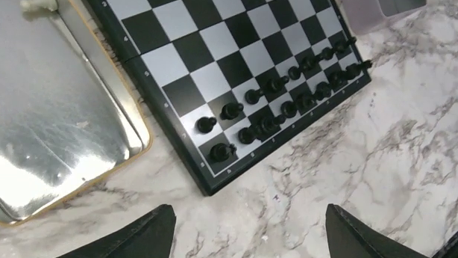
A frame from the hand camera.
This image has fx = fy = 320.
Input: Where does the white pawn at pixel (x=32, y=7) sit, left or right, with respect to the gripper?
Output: Left.
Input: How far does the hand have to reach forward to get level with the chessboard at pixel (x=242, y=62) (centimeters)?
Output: About 22.3 centimeters.
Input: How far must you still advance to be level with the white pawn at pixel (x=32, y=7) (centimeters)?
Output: About 17.9 centimeters.
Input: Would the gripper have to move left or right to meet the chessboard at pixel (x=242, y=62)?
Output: Left.
